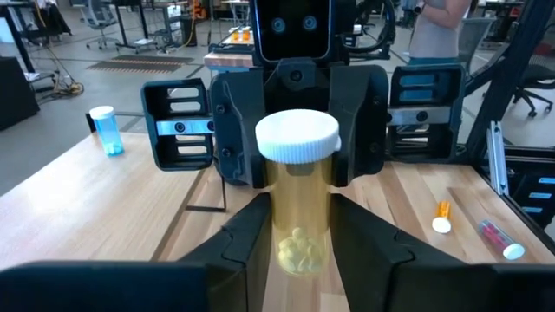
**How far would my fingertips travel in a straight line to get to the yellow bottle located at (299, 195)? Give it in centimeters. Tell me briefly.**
roughly 2.0 centimeters

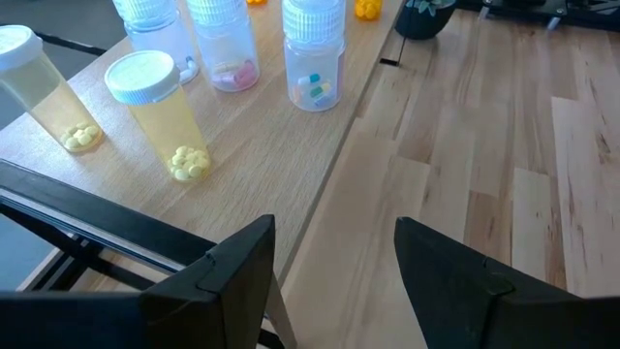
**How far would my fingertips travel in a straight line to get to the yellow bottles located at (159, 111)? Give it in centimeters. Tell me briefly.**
roughly 8.7 centimeters

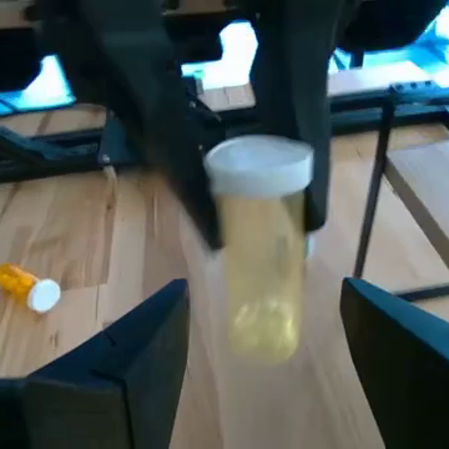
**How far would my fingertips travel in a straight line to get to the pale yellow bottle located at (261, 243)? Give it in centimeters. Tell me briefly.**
roughly 1.4 centimeters

